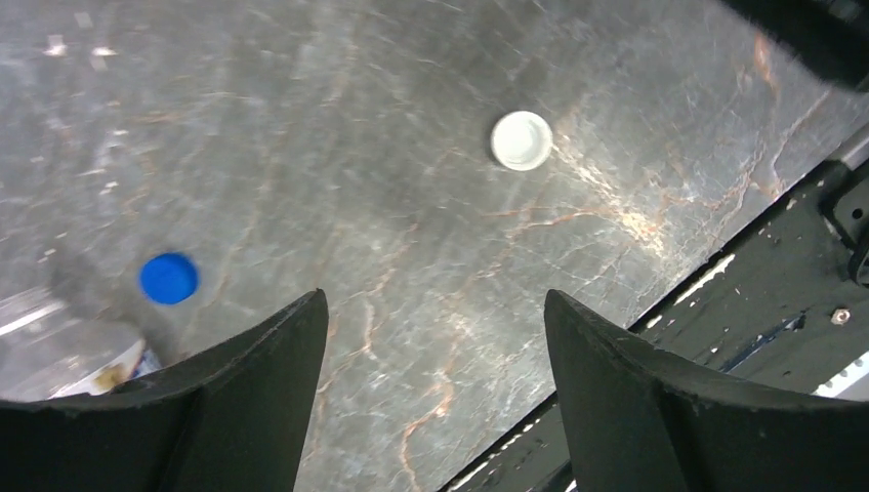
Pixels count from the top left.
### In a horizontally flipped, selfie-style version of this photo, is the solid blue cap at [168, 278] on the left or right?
right

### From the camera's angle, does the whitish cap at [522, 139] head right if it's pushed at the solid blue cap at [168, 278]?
no

